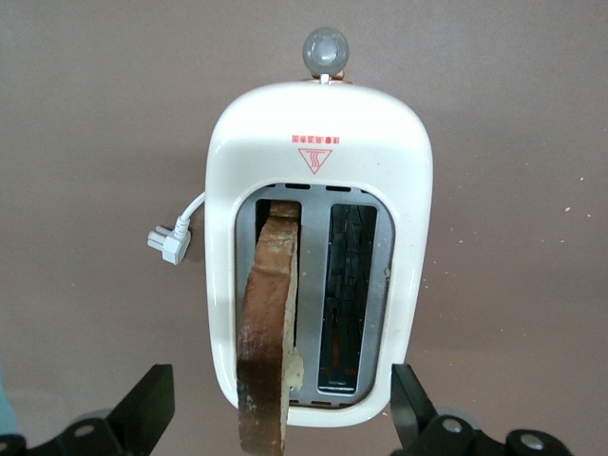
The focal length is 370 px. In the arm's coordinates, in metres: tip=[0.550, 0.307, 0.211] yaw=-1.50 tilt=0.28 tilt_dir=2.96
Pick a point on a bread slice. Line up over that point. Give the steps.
Bread slice: pixel (267, 332)
Where the gripper would land: (284, 371)
Gap right in the image: about -0.004 m
Gap up in the image: about 0.027 m
Image right, in the arm's axes = (cos(yaw), sin(yaw)) = (cos(-1.50), sin(-1.50)) = (0.071, -0.997)
Image up, in the arm's axes = (-sin(yaw), cos(yaw)) = (0.997, 0.071)
Move = gap right * image right + gap up * image up = -0.004 * (0.071, -0.997) + 0.027 * (0.997, 0.071) = (0.027, 0.006) m
Target = tip + move = (0.550, 0.307) + (0.027, 0.006) = (0.577, 0.313) m
Length of the move = sqrt(0.027^2 + 0.006^2) = 0.028 m
Already lined up (within 0.02 m)? 0.028 >= 0.02, so no
